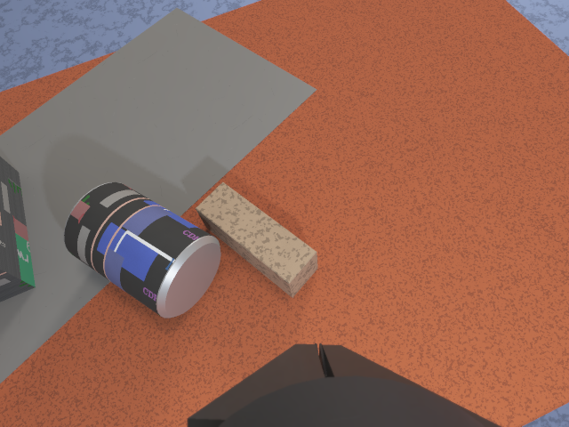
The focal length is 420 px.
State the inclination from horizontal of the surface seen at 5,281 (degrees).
90 deg.
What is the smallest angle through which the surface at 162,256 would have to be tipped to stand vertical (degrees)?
85 deg.
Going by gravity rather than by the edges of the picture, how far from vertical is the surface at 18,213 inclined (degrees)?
0 deg.
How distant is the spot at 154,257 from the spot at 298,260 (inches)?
4.3 inches.
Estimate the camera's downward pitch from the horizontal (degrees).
62 deg.
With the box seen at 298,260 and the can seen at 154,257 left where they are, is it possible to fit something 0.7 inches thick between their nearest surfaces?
Nope.
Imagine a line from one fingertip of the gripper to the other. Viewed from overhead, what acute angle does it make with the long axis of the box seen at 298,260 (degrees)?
39 deg.
